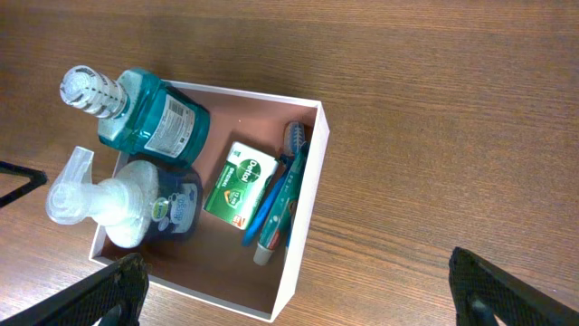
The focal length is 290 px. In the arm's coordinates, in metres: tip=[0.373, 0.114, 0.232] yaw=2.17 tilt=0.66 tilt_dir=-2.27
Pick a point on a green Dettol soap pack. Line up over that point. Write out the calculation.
Green Dettol soap pack: pixel (232, 204)
Going straight down, the gripper lands at: (332, 236)
Gap right in the image: about -0.107 m
Gap up in the image: about 0.034 m
Image right, in the arm's axes = (cos(yaw), sin(yaw)) = (cos(2.17), sin(2.17)) = (-0.564, 0.826)
Image up, in the arm's axes = (-sin(yaw), cos(yaw)) = (-0.826, -0.564)
Move = gap right * image right + gap up * image up = -0.107 * (-0.564, 0.826) + 0.034 * (-0.826, -0.564) = (0.032, -0.108) m
Target = tip + move = (0.373, 0.114) + (0.032, -0.108) = (0.405, 0.006) m
Length of the move = sqrt(0.032^2 + (-0.108)^2) = 0.113 m
Lined up before moving (within 0.02 m)? 0.113 >= 0.02, so no
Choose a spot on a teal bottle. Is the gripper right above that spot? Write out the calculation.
Teal bottle: pixel (154, 122)
Going straight down, the gripper lands at: (332, 236)
Gap right in the image: about -0.161 m
Gap up in the image: about 0.108 m
Image right, in the arm's axes = (cos(yaw), sin(yaw)) = (cos(2.17), sin(2.17)) = (-0.564, 0.826)
Image up, in the arm's axes = (-sin(yaw), cos(yaw)) = (-0.826, -0.564)
Move = gap right * image right + gap up * image up = -0.161 * (-0.564, 0.826) + 0.108 * (-0.826, -0.564) = (0.002, -0.194) m
Target = tip + move = (0.373, 0.114) + (0.002, -0.194) = (0.375, -0.080) m
Length of the move = sqrt(0.002^2 + (-0.194)^2) = 0.194 m
Lined up (within 0.02 m)? 0.194 >= 0.02, so no
